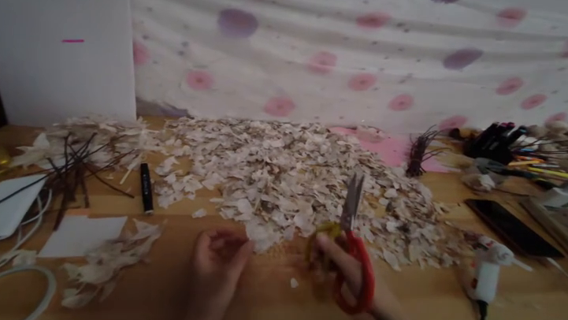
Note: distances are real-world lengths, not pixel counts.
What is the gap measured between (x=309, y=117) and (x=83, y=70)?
24.11 inches

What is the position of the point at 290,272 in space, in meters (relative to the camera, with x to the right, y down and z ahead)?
(0.007, 0.210, 0.424)

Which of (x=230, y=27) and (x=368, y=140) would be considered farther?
(x=368, y=140)

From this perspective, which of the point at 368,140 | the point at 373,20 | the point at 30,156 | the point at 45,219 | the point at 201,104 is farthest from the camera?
the point at 368,140

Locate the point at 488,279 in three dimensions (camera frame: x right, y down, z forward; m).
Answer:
(0.294, 0.220, 0.440)

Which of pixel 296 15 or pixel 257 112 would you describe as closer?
pixel 296 15

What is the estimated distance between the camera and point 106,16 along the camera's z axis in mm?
412

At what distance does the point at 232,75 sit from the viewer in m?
0.612

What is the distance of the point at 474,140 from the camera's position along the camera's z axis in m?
0.837

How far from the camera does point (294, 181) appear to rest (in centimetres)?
54.5

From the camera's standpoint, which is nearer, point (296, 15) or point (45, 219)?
point (45, 219)

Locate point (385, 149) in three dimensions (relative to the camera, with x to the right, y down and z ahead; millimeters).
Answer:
(300, -48, 766)

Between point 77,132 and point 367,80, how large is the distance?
734 millimetres

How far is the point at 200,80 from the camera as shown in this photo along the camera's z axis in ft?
2.011

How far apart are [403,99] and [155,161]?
29.43 inches

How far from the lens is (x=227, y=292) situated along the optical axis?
13.08 inches

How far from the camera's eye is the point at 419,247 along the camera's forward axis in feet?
1.659

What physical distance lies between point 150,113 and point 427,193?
774 millimetres

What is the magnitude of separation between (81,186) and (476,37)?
3.334 ft

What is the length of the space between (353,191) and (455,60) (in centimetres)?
65.1

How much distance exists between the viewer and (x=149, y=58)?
1.783ft

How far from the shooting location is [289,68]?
2.007 feet

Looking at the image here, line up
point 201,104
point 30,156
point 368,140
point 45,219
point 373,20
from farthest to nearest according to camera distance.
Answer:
1. point 368,140
2. point 201,104
3. point 373,20
4. point 30,156
5. point 45,219
